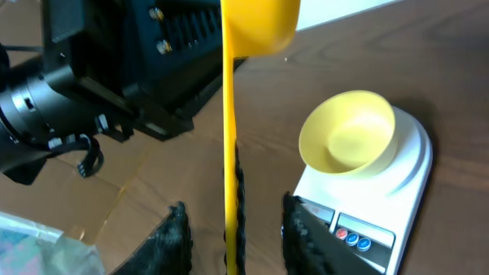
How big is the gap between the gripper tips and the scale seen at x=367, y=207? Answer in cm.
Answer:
about 28.0cm
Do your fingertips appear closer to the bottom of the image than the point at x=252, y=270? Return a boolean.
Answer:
false
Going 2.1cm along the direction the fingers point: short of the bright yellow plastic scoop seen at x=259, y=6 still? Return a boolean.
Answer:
true
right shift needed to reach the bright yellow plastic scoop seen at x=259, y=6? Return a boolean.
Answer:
true
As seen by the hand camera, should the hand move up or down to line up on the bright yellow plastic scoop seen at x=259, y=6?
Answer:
up
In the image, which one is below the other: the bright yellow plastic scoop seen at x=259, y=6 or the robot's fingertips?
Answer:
the robot's fingertips
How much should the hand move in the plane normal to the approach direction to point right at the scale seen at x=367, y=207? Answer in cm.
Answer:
right by 16.7cm and down by 14.2cm
